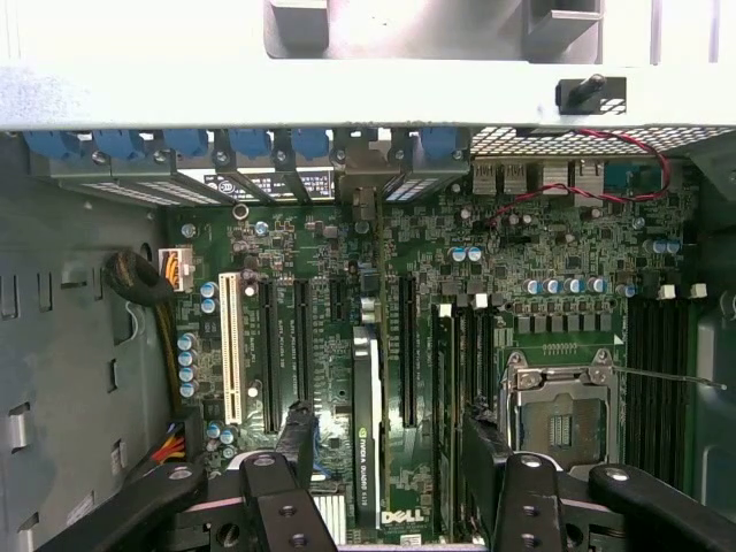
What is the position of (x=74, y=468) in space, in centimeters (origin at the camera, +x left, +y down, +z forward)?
(11.4, 7.3, 17.4)

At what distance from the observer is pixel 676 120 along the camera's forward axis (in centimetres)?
12.1

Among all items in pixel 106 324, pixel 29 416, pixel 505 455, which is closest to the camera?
pixel 505 455

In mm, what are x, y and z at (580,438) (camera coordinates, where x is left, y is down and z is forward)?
(-133, 99, 281)

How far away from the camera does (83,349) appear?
182mm

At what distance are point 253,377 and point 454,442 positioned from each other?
128 mm

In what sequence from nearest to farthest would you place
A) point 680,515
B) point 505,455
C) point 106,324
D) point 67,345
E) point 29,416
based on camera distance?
point 680,515
point 505,455
point 29,416
point 67,345
point 106,324

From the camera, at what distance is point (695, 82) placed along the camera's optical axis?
0.121m

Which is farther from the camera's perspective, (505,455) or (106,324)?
(106,324)

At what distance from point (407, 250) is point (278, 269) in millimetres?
77

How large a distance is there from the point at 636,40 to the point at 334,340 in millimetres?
272

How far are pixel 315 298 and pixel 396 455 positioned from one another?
10.9 centimetres

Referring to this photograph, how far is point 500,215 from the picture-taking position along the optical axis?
0.880 feet

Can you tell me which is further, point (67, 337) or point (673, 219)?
point (673, 219)

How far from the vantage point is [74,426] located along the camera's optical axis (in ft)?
0.573

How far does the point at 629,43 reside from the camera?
0.289m

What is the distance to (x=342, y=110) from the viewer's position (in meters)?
0.115

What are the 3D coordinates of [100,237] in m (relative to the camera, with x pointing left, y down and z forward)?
(0.117, -0.019, 0.197)

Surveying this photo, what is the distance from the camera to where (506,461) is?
0.340 feet

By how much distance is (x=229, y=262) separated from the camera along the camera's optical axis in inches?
10.34

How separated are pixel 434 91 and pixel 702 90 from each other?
73 mm

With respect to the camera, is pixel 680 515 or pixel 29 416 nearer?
pixel 680 515

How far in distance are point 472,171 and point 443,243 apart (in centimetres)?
4.4
